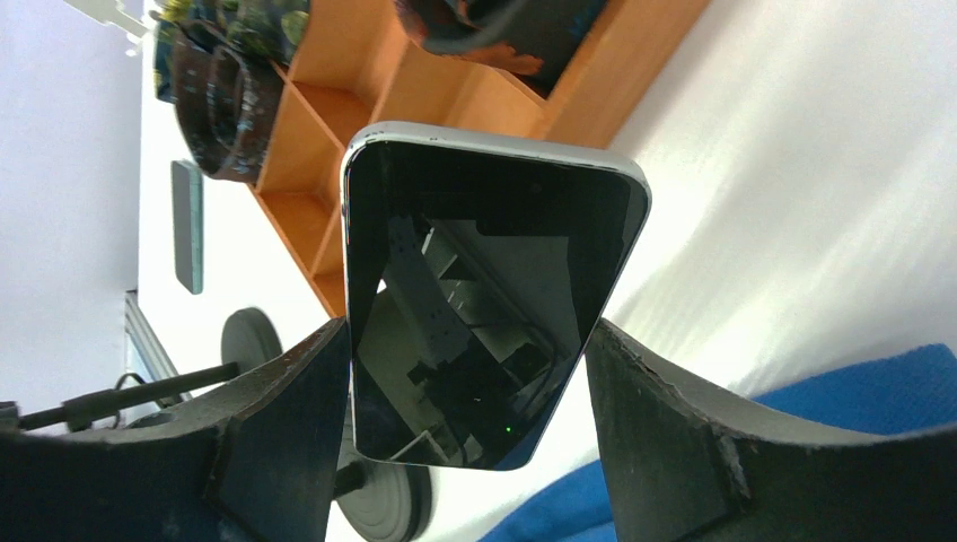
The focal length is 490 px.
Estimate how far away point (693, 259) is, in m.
0.191
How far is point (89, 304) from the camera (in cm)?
75.9
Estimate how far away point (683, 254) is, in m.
0.194
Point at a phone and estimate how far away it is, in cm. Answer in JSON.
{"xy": [493, 220], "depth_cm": 11.3}
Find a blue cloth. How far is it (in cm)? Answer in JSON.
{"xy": [888, 395], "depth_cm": 13.9}
